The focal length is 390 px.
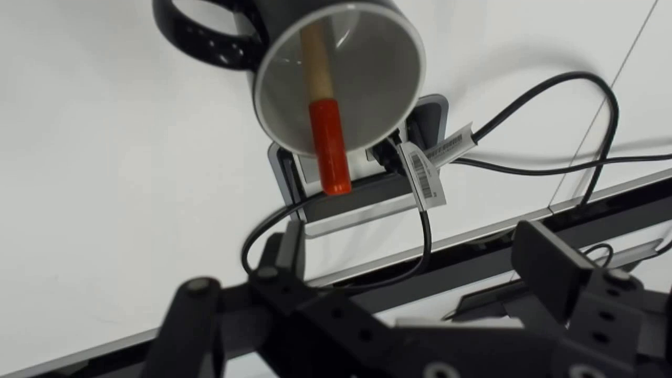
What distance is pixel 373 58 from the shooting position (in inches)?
7.64

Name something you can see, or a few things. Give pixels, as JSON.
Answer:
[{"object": "black cable", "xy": [614, 109]}]

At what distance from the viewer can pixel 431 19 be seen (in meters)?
0.273

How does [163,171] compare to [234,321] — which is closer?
[234,321]

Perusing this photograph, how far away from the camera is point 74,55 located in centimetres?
22.9

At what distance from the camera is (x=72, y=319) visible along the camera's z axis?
437 mm

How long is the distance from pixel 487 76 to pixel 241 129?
21.1cm

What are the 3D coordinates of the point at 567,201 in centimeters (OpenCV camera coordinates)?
(32.6, 1.8, 54.2)

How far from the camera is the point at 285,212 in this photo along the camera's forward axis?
0.390 m

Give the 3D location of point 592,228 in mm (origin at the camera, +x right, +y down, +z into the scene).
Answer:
(436, 67, 655)

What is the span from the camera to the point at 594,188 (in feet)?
1.752

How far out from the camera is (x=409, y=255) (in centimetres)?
53.0

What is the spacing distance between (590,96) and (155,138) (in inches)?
15.95

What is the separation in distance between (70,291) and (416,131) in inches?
15.20

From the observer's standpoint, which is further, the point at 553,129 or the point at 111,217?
the point at 553,129

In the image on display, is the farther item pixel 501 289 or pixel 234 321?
pixel 501 289

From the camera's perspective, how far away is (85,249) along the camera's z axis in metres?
0.359

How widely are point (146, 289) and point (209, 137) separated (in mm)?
233
